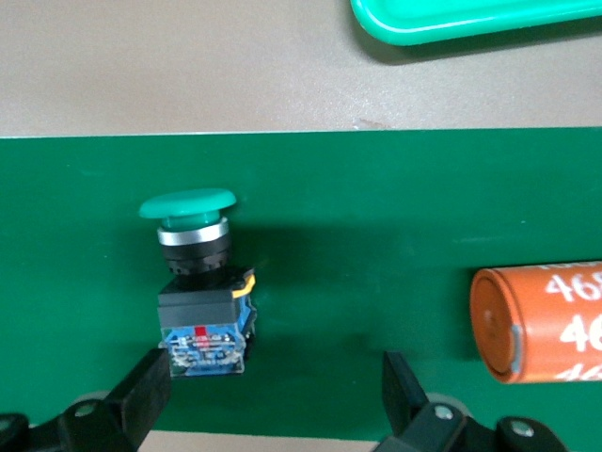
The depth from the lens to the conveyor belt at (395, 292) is sixteen centimetres.
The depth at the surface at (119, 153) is seventeen centimetres.
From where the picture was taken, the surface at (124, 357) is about eighteen centimetres away.
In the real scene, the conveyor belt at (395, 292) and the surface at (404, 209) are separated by four centimetres, point to point.
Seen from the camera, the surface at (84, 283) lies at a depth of eighteen centimetres.
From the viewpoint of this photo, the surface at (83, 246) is seventeen centimetres away.
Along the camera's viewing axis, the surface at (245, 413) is eighteen centimetres out.
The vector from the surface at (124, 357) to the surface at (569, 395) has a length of twenty-one centimetres.
